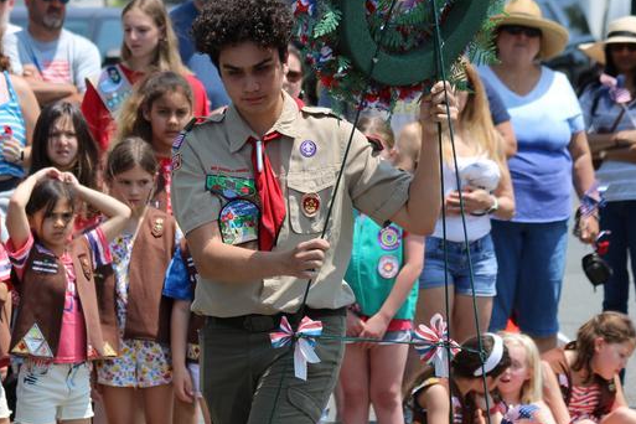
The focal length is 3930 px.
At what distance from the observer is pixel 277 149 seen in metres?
12.4

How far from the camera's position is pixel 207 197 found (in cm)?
1232

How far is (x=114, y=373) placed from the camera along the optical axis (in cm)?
1615

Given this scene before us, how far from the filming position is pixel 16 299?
52.1 ft

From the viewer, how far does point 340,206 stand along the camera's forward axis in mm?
12470

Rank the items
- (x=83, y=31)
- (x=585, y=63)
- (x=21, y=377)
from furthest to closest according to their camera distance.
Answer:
1. (x=585, y=63)
2. (x=83, y=31)
3. (x=21, y=377)

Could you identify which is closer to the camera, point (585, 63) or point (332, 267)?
point (332, 267)

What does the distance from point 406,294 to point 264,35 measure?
17.0 ft

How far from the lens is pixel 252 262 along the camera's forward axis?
468 inches

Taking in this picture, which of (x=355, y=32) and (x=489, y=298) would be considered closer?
(x=355, y=32)

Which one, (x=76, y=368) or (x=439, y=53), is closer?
(x=439, y=53)

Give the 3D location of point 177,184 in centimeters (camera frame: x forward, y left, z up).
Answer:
(1247, 44, 9)

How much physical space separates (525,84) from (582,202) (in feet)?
3.94

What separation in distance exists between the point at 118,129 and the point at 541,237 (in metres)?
3.63

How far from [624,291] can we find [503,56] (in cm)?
236

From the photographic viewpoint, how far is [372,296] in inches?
688

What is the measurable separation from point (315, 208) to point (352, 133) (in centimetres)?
31

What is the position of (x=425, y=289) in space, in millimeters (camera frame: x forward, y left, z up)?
(19167, -525, -377)

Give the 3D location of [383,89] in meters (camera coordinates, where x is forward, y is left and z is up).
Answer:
(12.30, -0.21, 0.38)

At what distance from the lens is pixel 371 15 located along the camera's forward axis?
12419 millimetres

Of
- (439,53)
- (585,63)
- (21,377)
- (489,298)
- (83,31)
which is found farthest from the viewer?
(585,63)

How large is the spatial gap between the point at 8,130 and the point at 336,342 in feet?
21.9

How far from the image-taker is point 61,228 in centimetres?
1592
